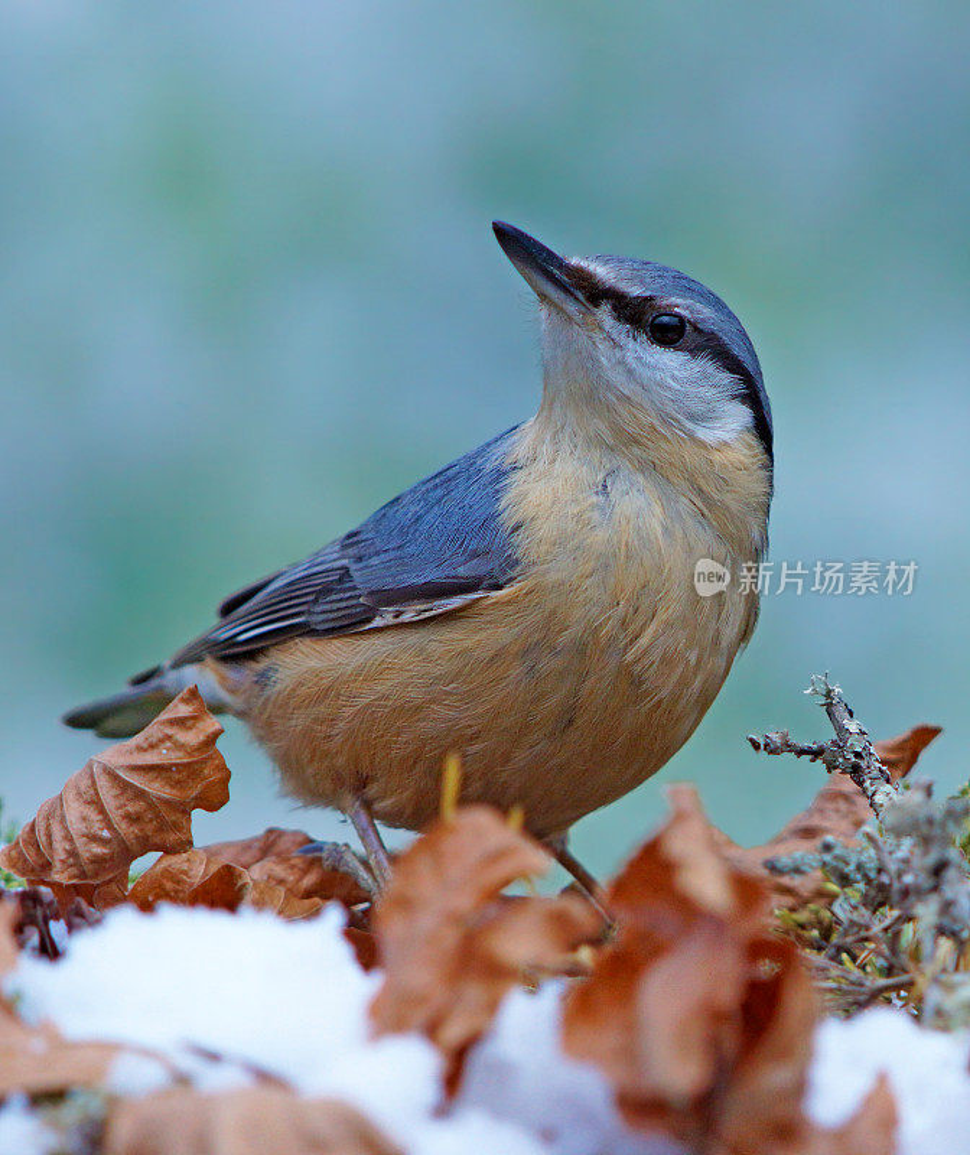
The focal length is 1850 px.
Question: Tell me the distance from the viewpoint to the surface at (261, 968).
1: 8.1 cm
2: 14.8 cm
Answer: 2

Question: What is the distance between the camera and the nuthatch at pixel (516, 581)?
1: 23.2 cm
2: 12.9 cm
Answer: 1

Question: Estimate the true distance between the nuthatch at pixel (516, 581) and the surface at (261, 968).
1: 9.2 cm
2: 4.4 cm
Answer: 1

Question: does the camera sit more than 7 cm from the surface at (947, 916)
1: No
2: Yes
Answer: 2

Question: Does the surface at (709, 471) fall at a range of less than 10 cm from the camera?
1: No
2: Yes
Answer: 1

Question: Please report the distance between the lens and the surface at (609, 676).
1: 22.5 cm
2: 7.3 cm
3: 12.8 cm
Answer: 1

